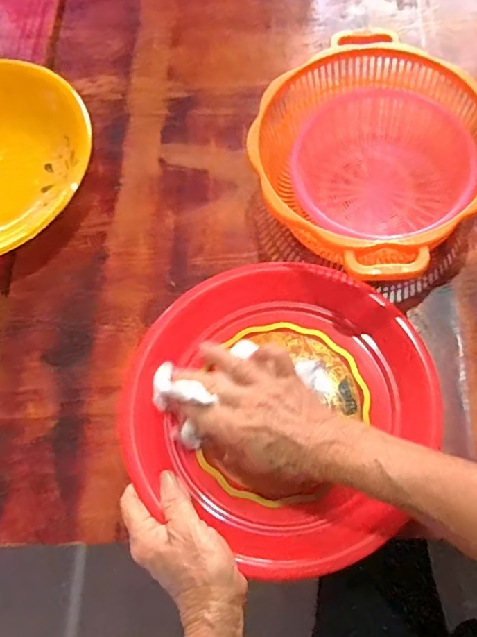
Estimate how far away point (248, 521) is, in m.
0.403
